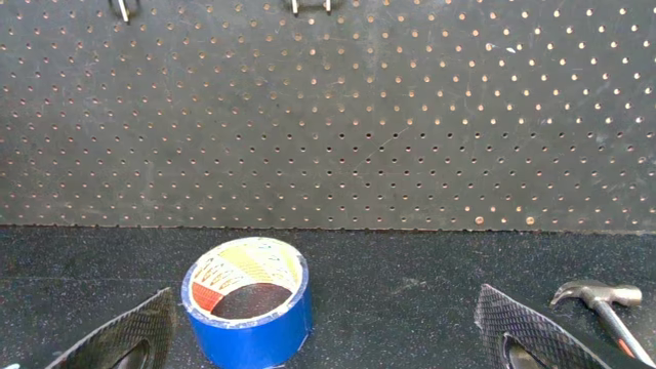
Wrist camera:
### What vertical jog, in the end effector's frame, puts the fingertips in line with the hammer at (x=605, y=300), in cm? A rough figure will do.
down by 13

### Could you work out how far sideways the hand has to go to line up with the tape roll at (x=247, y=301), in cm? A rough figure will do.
left by 7

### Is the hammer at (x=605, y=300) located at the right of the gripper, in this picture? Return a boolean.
true

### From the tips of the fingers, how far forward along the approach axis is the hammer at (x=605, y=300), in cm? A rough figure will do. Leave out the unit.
12

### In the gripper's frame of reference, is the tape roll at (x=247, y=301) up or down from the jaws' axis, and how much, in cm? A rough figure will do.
down by 15

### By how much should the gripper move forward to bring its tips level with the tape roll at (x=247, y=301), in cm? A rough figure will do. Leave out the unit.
13

